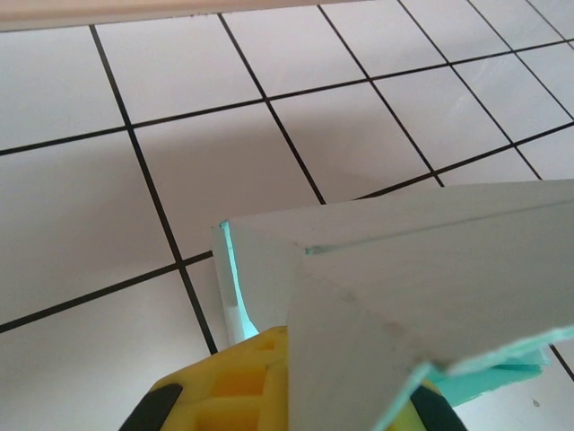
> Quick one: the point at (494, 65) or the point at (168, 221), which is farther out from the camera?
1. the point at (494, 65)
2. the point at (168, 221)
1
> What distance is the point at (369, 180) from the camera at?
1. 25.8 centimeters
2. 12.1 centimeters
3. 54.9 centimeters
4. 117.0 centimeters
1
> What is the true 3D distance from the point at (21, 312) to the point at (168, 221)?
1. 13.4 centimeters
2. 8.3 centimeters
2
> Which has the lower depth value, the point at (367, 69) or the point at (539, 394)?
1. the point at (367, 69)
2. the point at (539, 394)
2
